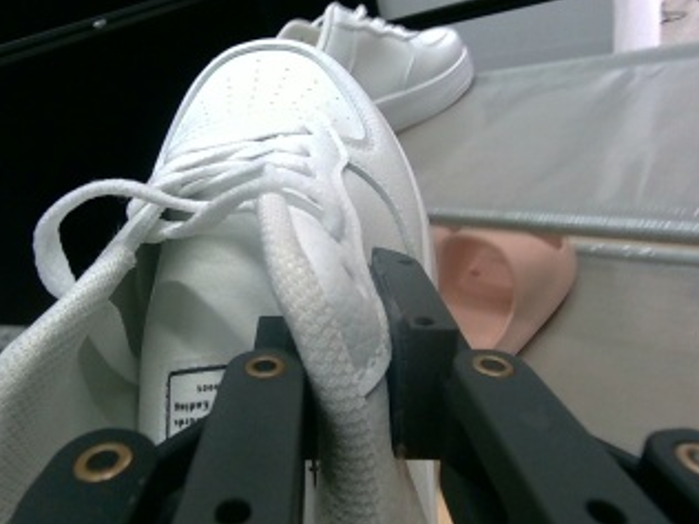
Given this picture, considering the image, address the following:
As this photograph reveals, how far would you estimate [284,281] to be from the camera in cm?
7.8

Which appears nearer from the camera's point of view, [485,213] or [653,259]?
[485,213]

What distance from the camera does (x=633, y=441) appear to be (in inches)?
12.79

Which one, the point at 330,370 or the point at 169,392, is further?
the point at 169,392

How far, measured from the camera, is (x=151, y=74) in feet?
4.02

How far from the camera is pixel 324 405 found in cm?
7.3

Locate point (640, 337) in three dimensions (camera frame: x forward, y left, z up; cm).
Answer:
(39.4, -22.6, -5.9)

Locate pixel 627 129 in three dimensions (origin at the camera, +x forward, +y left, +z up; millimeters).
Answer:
(304, -167, 80)

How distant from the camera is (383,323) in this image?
8.6cm

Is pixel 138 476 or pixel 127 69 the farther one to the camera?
pixel 127 69

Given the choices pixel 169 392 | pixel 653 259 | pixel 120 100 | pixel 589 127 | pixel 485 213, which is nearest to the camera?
pixel 169 392

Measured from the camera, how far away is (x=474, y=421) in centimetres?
6.5

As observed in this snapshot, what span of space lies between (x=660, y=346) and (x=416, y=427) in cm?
38.0

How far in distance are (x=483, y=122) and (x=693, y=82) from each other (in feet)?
0.42

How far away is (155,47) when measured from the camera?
4.005ft

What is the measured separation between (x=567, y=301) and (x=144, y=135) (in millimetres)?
1142

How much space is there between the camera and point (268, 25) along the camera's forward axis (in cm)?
144.8

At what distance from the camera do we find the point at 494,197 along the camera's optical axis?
0.894 ft

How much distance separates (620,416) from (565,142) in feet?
0.62

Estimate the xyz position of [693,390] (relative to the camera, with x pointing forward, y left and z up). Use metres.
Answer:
(0.345, -0.232, -0.087)

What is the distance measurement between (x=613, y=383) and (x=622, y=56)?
25.0 cm

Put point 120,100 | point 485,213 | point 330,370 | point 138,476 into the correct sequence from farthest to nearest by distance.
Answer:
1. point 120,100
2. point 485,213
3. point 330,370
4. point 138,476

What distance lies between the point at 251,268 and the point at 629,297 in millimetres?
420
